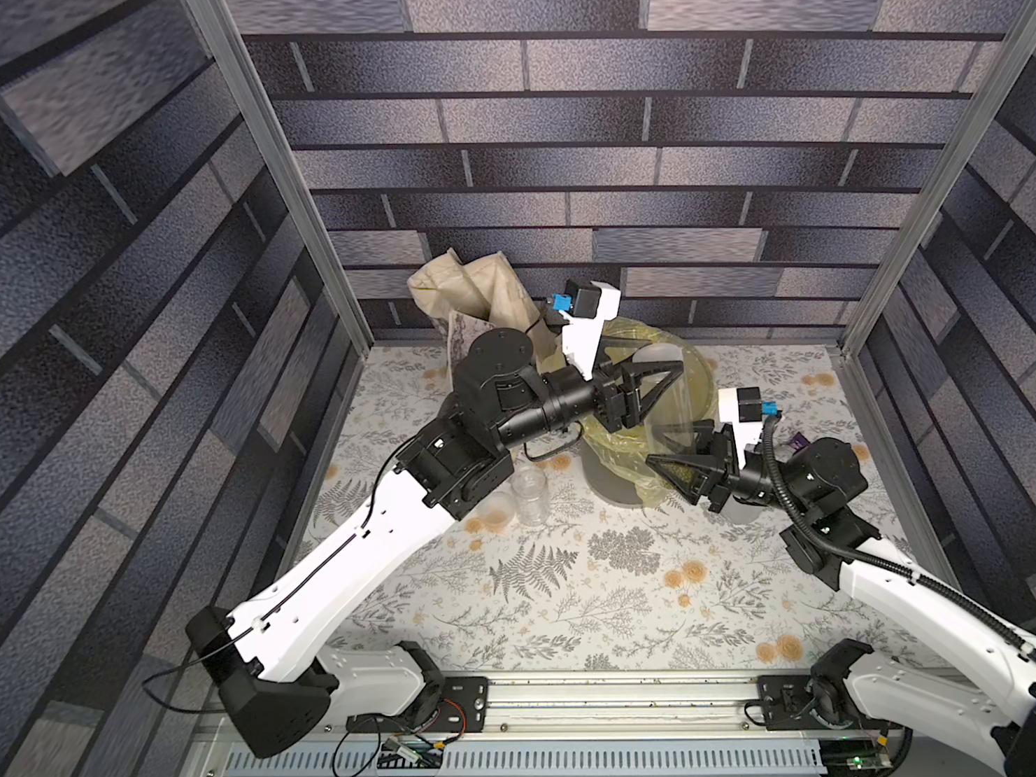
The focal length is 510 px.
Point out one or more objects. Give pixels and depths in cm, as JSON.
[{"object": "small clear bean jar", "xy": [534, 505], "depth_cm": 93.9}, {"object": "grey trash bin base", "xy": [624, 488], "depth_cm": 72.5}]
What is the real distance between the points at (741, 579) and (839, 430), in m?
0.416
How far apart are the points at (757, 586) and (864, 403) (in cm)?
56.3
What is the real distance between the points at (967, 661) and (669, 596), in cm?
45.8
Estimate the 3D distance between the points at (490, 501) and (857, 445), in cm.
75.9
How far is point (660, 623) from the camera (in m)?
0.832
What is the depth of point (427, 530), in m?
0.446
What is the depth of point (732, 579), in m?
0.875
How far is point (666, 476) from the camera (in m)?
0.608
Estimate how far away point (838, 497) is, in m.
0.528
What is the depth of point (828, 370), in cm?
118.7
